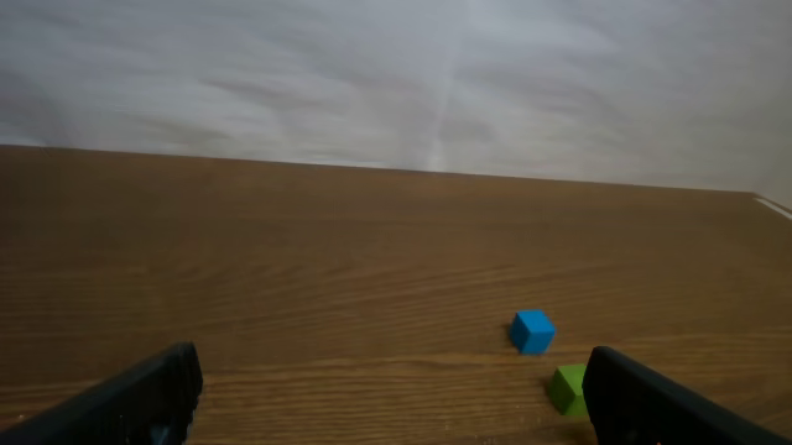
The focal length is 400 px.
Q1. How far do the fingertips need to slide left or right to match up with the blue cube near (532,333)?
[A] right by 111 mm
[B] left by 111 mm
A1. A

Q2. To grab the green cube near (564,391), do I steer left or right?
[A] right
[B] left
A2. A

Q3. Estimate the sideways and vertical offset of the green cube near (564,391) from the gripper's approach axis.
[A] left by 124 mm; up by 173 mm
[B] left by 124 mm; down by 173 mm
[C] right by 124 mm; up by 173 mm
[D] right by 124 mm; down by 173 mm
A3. D

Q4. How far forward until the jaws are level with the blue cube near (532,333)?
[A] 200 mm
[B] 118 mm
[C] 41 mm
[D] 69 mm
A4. A

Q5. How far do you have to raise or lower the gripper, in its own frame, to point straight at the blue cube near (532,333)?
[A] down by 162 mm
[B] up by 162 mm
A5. A

